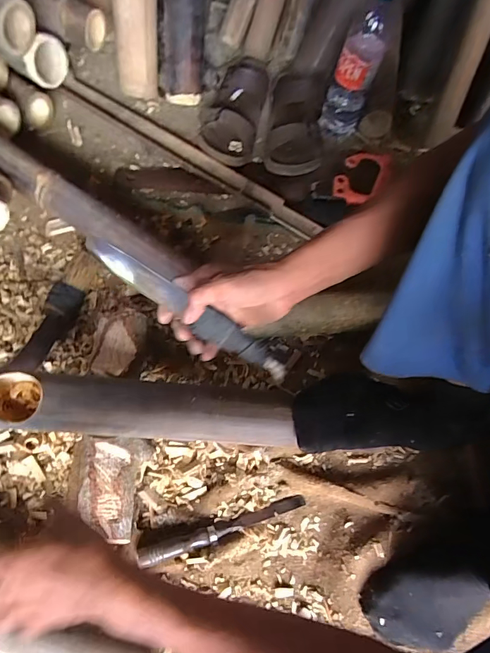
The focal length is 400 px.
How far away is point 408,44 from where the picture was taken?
0.912m

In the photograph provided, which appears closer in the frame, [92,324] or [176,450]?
[176,450]

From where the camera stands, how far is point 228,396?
19.87 inches

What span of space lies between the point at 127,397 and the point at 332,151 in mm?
641

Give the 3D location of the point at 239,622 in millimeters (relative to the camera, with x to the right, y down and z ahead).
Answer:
(-4, 224, 264)

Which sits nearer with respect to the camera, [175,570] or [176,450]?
[175,570]

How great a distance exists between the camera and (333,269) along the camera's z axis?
0.452 meters

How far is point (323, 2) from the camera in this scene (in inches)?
34.06

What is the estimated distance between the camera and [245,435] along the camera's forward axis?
1.624 feet

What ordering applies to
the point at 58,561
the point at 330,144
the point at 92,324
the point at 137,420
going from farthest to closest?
the point at 330,144
the point at 92,324
the point at 137,420
the point at 58,561

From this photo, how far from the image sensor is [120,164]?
792 mm

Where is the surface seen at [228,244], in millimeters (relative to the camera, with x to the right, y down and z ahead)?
(-32, -130, 727)

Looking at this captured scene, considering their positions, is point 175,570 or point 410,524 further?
point 410,524

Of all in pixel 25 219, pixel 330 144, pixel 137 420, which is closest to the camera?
pixel 137 420

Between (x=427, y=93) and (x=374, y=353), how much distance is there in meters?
0.722

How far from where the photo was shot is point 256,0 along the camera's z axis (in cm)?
92.3

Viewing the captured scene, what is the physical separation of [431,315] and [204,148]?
584 mm

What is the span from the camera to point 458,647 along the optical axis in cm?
47.0

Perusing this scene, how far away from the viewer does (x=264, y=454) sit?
21.95 inches

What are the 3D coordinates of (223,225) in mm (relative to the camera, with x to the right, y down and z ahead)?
(-43, -166, 748)

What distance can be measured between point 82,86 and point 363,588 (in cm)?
100.6

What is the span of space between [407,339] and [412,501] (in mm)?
319

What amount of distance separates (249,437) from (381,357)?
0.195m
